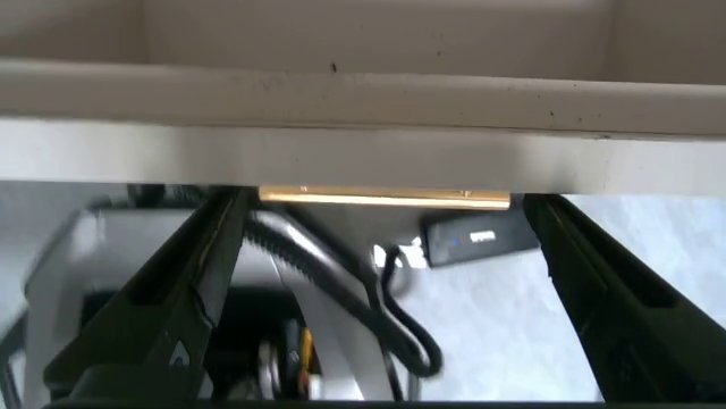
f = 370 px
How far into the scene is pixel (498, 260), counting from the camera? Reply in plain English.
=> Roughly 723 mm.
Give me the range from the camera to pixel (715, 284). Reply in plain English.
=> Pixel (715, 284) sits about 686 mm away.
Tell me the distance from the camera to pixel (331, 240). Reply in plain English.
=> The camera is 471 mm from pixel (331, 240).
Pixel (379, 234) from pixel (331, 240), distance? Reply in plain English.
=> 244 mm
Of the two, pixel (297, 317) and pixel (379, 234), which one is farther back? Reply in plain English.
=> Pixel (379, 234) is further away.
